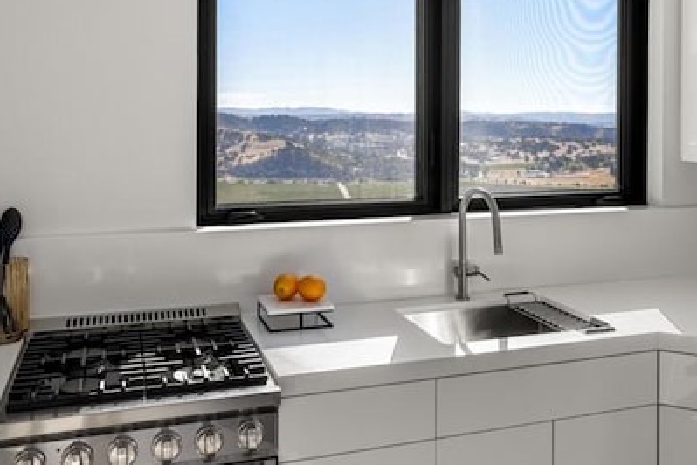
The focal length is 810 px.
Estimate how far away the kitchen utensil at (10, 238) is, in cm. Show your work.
Edge pixels: (13, 207), (4, 263)
Actual size ≈ 14.3 cm
Size in pixels = √((13 - 4)² + (263 - 207)²) = 57 px
Distance from the camera = focal length · actual size / size in pixels = 810 · 14.3 / 57 = 203.2 cm
